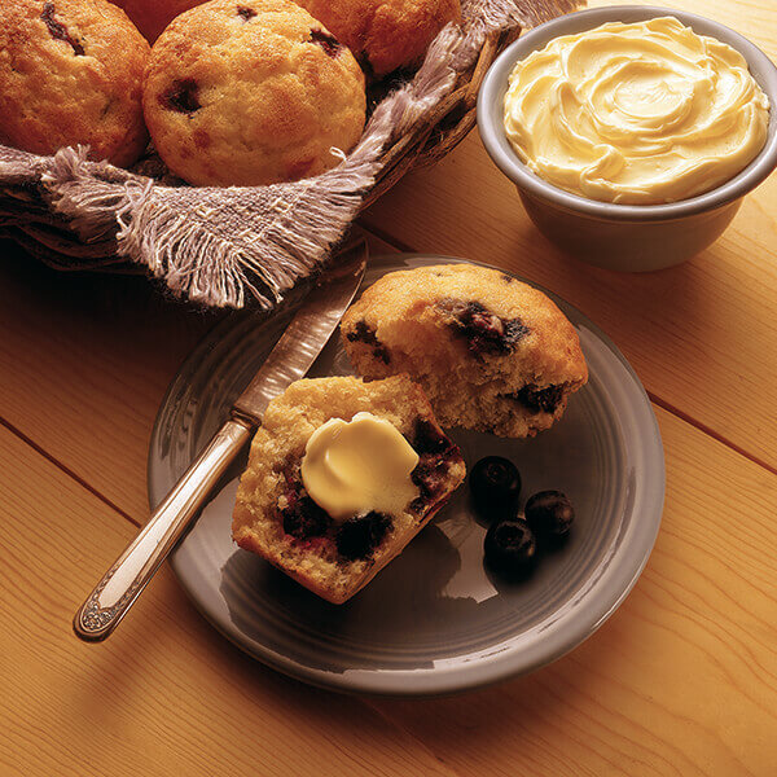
depth reading for the gray ceramic plate: 406 mm.
the butter swirl at [636, 113] / pixel [589, 659] distance: 181 mm.
Euclidean distance pixel [8, 355] to the gray ceramic plate at [444, 558]: 177 mm.
the butter swirl depth (from camera): 435 mm.
Euclidean the blueberry at [495, 486]–the blueberry muffin at [470, 345]: 45 mm.
the pat of butter at [359, 468] → pixel [39, 592] length: 114 mm.
